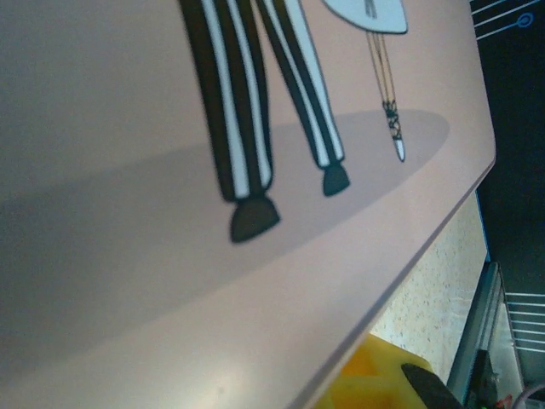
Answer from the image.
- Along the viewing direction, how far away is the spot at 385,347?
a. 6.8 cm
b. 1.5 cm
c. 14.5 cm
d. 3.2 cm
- a
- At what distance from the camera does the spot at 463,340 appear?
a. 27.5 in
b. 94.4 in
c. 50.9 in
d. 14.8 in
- d
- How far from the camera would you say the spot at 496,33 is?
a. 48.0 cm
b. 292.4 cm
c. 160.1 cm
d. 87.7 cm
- a
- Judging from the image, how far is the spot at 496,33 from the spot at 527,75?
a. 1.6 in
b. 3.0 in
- b
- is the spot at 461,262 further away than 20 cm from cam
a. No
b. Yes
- b
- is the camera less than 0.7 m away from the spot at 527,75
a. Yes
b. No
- a
